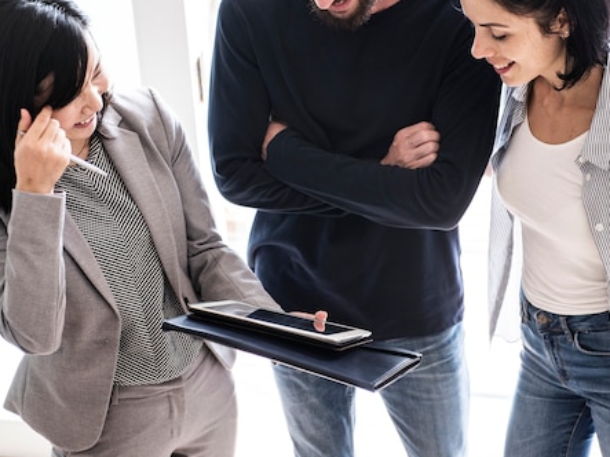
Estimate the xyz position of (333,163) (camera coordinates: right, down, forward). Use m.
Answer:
(0.05, -0.11, 1.57)

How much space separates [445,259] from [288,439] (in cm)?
124

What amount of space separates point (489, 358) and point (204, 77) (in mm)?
1204

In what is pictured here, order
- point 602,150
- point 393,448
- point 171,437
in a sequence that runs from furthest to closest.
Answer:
point 393,448
point 171,437
point 602,150

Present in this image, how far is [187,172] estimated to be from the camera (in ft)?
5.54

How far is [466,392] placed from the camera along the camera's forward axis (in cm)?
180

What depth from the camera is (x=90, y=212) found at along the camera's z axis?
1566mm

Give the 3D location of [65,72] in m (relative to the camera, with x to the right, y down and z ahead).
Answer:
(-0.35, -0.23, 1.45)

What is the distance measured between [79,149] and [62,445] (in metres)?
0.48

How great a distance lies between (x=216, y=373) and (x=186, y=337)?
0.32ft

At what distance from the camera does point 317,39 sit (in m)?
1.63

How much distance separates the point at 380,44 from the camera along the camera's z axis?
1.60m

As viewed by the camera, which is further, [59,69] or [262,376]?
[262,376]

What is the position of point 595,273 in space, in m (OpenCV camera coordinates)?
(0.44, 0.07, 1.46)

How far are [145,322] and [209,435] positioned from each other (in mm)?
241

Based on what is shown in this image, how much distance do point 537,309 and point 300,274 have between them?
0.42m

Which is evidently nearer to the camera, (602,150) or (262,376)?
(602,150)

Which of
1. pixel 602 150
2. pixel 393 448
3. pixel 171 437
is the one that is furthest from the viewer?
pixel 393 448

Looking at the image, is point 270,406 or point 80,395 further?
point 270,406

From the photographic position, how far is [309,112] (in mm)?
1659

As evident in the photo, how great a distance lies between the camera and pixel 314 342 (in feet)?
4.81

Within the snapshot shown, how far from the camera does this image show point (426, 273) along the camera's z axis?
5.56 ft

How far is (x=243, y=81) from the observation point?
1.66 meters
